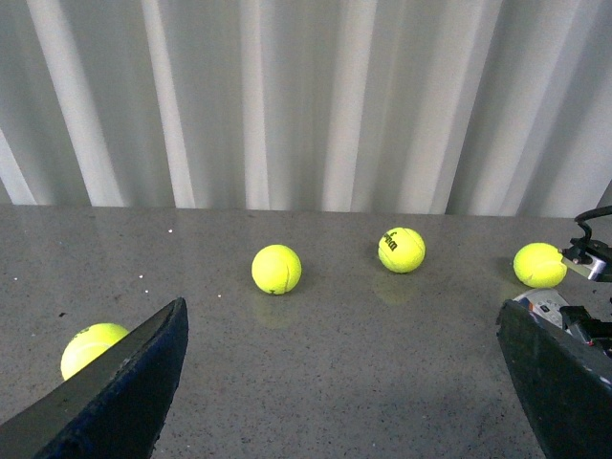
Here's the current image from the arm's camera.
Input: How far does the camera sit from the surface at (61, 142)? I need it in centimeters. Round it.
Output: 68 cm.
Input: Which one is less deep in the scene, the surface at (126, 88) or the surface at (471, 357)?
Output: The surface at (471, 357).
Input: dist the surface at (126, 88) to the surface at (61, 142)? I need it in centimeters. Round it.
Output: 17 cm.
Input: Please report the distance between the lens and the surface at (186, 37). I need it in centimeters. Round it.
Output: 58 cm.
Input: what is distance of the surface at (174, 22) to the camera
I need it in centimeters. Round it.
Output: 56 cm.
